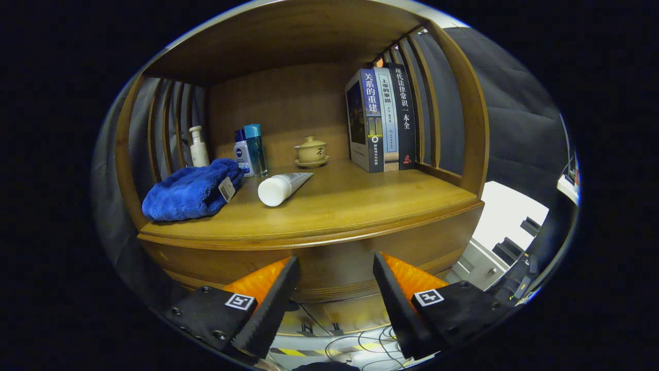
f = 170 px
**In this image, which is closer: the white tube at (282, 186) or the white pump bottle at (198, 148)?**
The white tube.

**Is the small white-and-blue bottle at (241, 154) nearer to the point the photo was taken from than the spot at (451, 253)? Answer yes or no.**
No.

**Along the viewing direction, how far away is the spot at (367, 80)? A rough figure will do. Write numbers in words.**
Two hundred thirty-eight millimetres.

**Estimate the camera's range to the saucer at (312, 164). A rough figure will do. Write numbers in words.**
Three hundred eighty-five millimetres.

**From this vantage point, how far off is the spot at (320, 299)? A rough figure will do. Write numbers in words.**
One hundred seventy-seven millimetres.

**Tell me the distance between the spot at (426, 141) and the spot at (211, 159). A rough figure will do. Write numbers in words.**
Five hundred eighty-seven millimetres.

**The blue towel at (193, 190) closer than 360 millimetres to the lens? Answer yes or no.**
Yes.

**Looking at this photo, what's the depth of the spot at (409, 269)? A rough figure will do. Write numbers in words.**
One hundred five millimetres.

